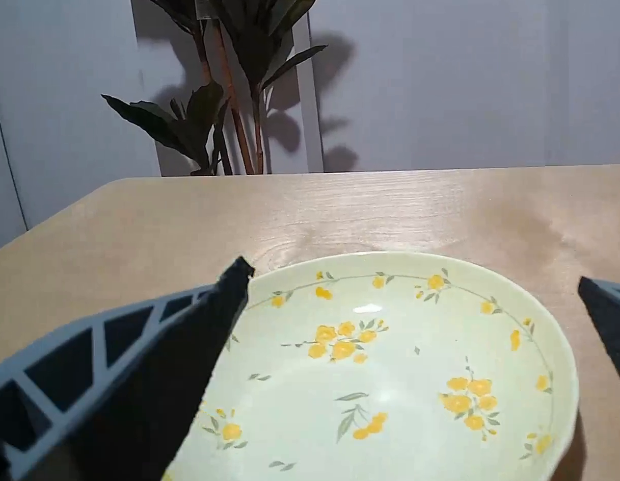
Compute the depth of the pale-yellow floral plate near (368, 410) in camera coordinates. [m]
0.225 metres
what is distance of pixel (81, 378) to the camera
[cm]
9.0 centimetres
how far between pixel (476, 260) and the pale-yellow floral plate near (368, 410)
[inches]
5.8 inches
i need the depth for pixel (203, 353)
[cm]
10.5 centimetres
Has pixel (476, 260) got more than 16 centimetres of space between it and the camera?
yep
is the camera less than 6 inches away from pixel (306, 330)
nope
